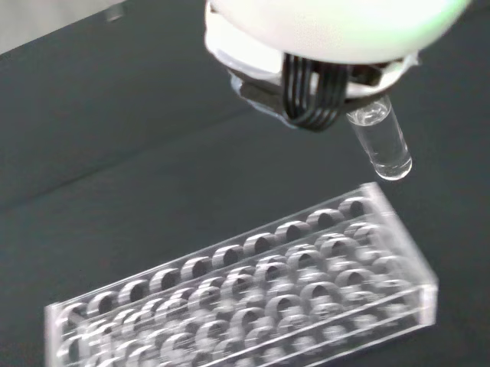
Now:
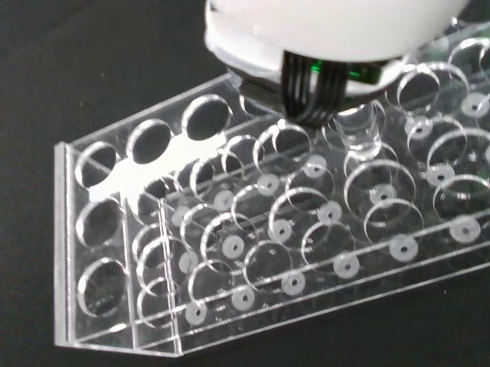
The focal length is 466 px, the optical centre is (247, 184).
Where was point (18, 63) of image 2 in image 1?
[8, 218]
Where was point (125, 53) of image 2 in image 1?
[86, 221]
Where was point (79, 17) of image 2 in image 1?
[58, 192]
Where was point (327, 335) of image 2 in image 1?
out of view
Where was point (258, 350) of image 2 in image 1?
out of view
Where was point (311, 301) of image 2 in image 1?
out of view
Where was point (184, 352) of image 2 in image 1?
out of view
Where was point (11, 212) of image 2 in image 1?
out of view
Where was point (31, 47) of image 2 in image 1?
[20, 208]
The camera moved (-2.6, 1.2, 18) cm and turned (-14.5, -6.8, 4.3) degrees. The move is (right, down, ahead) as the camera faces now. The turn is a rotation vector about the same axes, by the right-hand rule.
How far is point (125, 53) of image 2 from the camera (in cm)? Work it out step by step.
Match in image 1: (86, 221)
Lens distortion: small
Without the rotation = (86, 221) rotated by (14.5, 6.8, -4.3) degrees = (144, 113)
Disparity in y = 113 - 53 = 60 px
Pixels from centre = 113 - 184 = -71 px
Depth = (focal length * move down - pixels from centre * move ahead) / disparity = (466 * 1.2 - (-71) * 18) / 60 = (559.2 - (-1278)) / 60 = 1837.2 / 60 = 30.6 cm
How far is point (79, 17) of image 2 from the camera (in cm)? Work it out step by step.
Match in image 1: (58, 192)
Lens distortion: small
Without the rotation = (58, 192) rotated by (14.5, 6.8, -4.3) degrees = (113, 86)
Disparity in y = 86 - 17 = 69 px
Pixels from centre = 86 - 184 = -98 px
Depth = (focal length * move down - pixels from centre * move ahead) / disparity = (466 * 1.2 - (-98) * 18) / 69 = (559.2 - (-1764)) / 69 = 2323.2 / 69 = 33.7 cm
